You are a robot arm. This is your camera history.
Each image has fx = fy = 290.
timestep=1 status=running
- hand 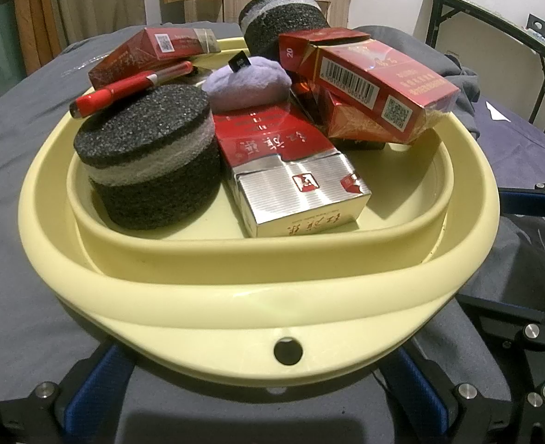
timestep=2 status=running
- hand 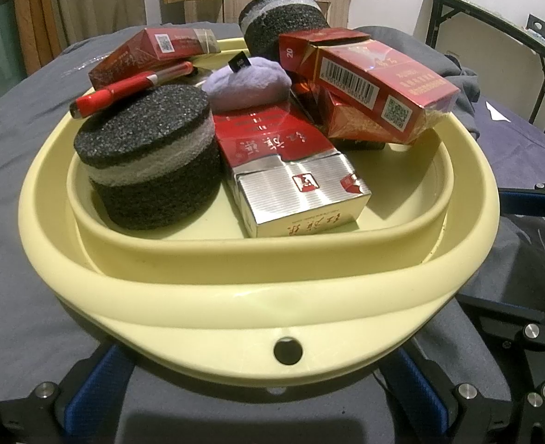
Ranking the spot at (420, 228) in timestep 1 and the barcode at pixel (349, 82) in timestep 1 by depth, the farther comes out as the barcode at pixel (349, 82) in timestep 1.
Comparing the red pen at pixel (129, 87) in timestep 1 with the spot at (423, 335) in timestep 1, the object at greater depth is the red pen at pixel (129, 87) in timestep 1.
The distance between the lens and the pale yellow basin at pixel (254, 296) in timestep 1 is 3.0 inches.
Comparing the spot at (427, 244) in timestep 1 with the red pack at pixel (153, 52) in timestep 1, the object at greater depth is the red pack at pixel (153, 52) in timestep 1.
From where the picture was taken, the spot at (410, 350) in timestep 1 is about 3.5 inches away.
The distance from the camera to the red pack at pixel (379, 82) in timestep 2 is 4.6 inches.
